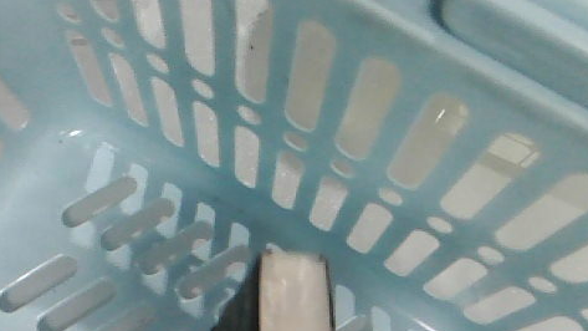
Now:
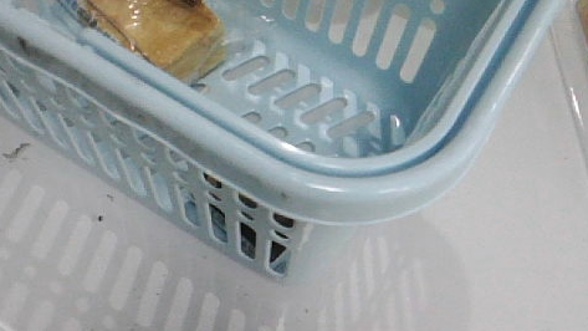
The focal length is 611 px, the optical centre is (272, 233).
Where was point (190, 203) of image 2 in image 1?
out of view
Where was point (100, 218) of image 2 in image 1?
out of view
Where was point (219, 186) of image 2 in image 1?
out of view
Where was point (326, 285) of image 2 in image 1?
out of view
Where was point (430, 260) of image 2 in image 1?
out of view
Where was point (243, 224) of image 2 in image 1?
out of view
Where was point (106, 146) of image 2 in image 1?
out of view
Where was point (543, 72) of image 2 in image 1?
out of view
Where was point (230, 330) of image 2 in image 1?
out of view
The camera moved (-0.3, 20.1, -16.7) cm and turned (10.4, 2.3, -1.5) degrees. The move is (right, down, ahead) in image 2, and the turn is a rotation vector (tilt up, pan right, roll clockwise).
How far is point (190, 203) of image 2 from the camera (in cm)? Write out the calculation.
In image 1: out of view, so can't triangulate
Depth by eye ≈ 35.3 cm
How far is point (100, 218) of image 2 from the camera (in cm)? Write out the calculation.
In image 1: out of view, so can't triangulate
Depth by eye ≈ 39.0 cm
